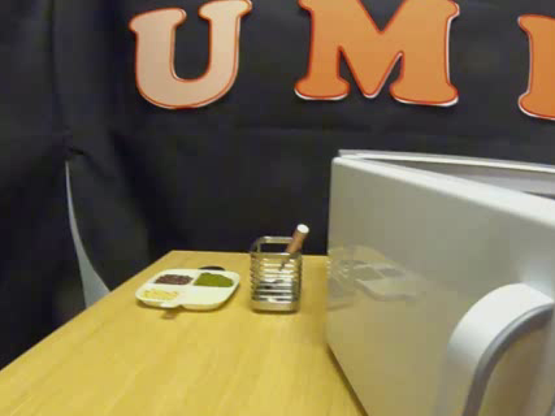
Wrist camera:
less depth (the spot at (146, 328) vs the spot at (51, 300)): The spot at (146, 328)
which farther the spot at (437, 73) or the spot at (549, 290): The spot at (437, 73)
the spot at (150, 282) range from camera: 70.6 cm
